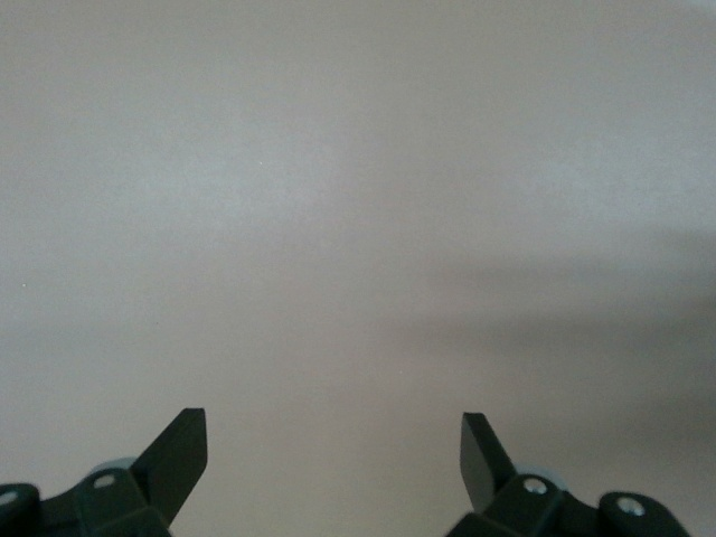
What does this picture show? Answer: It shows a plain, pale grey surface with two dark gripper fingers reaching in from the bottom edge.
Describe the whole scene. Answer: A smooth, light grey surface fills nearly all of the view, with soft patches of reflected light and some blurry shadows on the right. Two black gripper fingers with silvery screws stick up from the bottom corners. Nothing is held between them.
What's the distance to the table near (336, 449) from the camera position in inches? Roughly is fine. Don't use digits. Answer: twenty-four inches
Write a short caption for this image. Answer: An open black gripper in front of a bare grey surface.
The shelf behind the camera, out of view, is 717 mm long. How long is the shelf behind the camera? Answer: 717 mm
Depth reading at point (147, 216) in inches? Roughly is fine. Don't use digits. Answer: twenty-three inches
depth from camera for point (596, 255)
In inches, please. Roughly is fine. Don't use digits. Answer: twenty-three inches
